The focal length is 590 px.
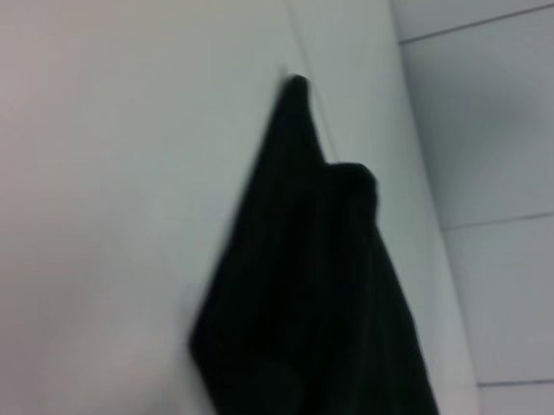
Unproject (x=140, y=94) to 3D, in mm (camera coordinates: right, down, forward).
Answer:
(-45, -37, 194)

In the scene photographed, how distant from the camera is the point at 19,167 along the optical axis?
13.9cm

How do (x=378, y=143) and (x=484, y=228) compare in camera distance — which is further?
(x=484, y=228)

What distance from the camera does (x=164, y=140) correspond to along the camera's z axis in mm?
204

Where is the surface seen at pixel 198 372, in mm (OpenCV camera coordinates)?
(-26, 56, 200)

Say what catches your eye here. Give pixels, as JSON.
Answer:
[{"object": "shirt", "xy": [314, 294]}]

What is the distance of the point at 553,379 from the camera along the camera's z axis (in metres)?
1.178

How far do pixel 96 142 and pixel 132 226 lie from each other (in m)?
0.027

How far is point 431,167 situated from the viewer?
106.3cm

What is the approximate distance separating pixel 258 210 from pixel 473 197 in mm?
883

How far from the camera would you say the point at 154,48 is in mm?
208

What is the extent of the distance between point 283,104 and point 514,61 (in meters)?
0.741

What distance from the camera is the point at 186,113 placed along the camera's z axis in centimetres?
22.2

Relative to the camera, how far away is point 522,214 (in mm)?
1067

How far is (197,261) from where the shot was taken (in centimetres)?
21.1

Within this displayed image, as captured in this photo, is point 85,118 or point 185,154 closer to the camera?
point 85,118

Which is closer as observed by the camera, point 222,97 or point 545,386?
point 222,97

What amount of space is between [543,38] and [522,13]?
5.3 centimetres
